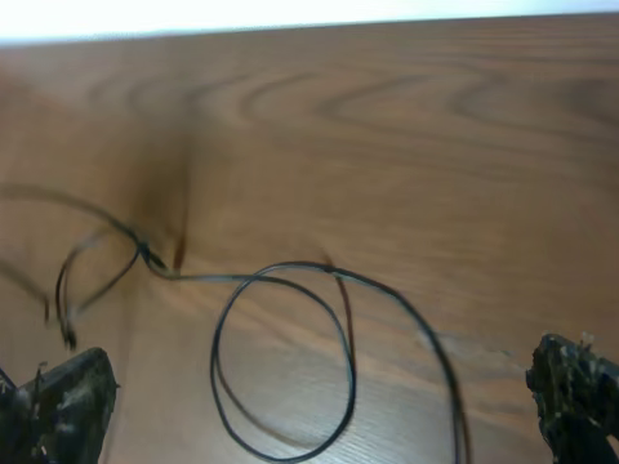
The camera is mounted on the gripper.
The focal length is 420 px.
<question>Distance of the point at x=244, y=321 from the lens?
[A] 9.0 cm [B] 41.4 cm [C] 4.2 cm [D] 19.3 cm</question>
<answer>B</answer>
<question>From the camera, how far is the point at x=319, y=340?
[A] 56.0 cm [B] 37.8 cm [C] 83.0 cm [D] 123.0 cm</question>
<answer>B</answer>
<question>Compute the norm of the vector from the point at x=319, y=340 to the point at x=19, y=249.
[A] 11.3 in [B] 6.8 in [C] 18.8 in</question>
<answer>C</answer>
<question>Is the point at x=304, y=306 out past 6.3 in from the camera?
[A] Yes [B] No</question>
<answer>A</answer>
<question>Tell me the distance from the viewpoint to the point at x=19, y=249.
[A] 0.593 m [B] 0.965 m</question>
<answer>A</answer>
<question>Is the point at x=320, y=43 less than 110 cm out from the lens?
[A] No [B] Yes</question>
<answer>B</answer>
